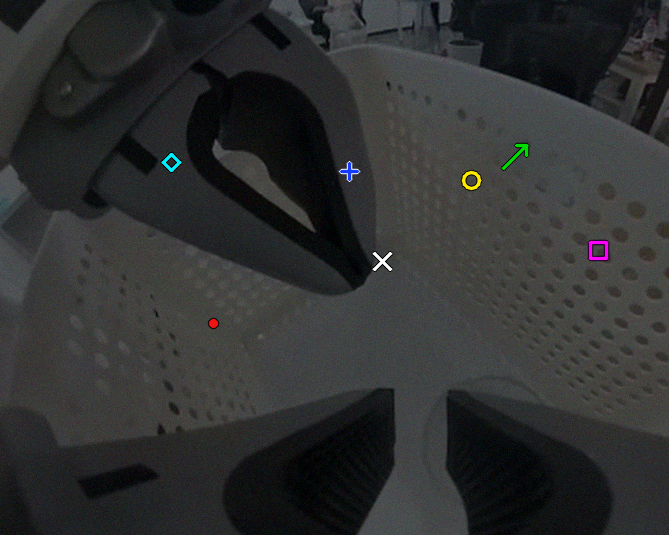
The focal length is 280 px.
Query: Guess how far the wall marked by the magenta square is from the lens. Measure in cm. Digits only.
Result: 9.6
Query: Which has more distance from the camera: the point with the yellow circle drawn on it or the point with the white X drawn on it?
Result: point with the white X drawn on it
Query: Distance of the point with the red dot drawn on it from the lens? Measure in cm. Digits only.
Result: 29.2
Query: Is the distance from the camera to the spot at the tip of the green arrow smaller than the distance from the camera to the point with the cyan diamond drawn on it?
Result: no
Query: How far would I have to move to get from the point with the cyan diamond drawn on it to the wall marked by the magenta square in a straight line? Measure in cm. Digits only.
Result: 18.3
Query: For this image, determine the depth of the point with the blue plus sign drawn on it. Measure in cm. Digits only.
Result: 10.8
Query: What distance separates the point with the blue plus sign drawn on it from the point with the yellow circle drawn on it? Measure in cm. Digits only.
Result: 10.0
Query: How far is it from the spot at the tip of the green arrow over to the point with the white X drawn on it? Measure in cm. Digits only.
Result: 23.4
